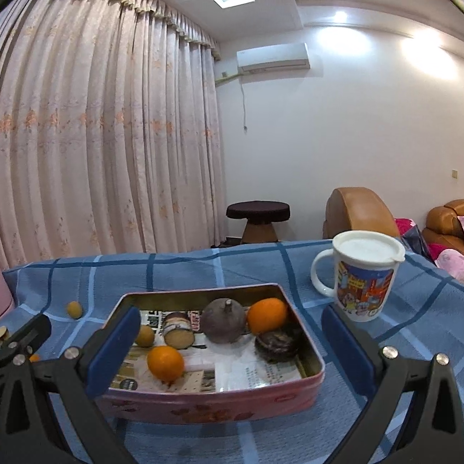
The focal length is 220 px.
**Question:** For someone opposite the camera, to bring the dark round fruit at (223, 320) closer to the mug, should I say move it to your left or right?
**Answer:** left

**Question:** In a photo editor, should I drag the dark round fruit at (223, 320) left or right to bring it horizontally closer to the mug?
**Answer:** right

